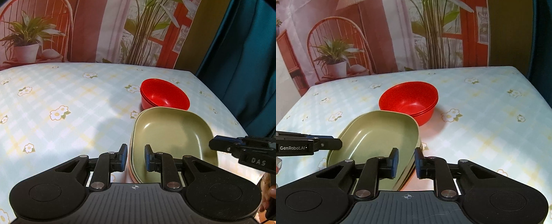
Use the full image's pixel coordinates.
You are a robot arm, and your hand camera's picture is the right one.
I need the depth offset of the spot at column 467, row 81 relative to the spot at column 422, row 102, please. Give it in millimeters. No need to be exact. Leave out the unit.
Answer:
92
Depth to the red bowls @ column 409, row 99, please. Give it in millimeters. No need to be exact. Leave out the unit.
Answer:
337
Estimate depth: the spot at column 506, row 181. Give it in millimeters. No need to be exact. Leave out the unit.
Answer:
59
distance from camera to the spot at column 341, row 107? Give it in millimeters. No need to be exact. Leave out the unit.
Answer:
408
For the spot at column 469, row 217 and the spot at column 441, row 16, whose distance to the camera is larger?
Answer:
spot at column 441, row 16
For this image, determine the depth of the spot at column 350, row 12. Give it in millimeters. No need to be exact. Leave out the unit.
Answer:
476
